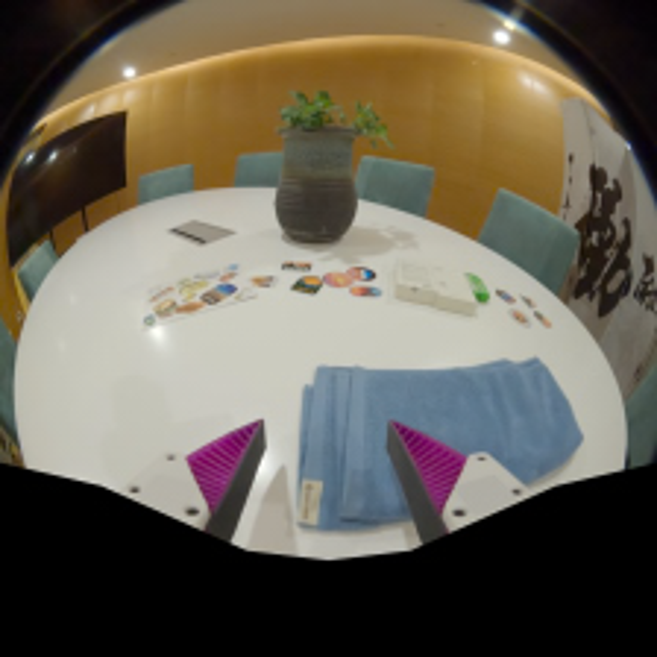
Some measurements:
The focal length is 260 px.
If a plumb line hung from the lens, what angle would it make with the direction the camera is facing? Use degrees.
50 deg
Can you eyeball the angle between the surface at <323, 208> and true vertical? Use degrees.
4 deg
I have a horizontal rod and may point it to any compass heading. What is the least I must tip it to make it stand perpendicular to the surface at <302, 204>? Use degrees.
6 deg
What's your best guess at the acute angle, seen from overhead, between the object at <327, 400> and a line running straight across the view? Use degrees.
87 deg
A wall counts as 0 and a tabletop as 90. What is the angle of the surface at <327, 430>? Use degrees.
82 deg
